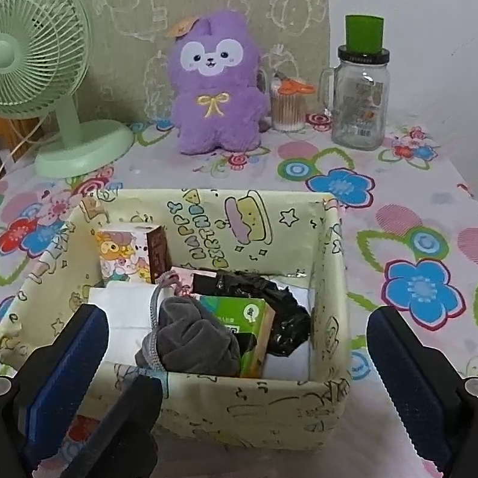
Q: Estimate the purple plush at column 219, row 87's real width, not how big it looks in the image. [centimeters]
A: 13.5cm or so.
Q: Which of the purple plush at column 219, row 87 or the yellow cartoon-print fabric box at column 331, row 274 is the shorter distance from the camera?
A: The yellow cartoon-print fabric box is closest.
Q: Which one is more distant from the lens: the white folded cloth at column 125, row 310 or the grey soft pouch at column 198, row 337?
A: The white folded cloth, by depth.
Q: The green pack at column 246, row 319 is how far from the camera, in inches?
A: I'd say 8.9in.
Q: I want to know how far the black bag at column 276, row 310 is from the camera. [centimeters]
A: 25.6cm, roughly.
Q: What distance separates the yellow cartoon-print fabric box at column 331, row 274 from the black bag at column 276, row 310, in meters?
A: Estimated: 0.066m.
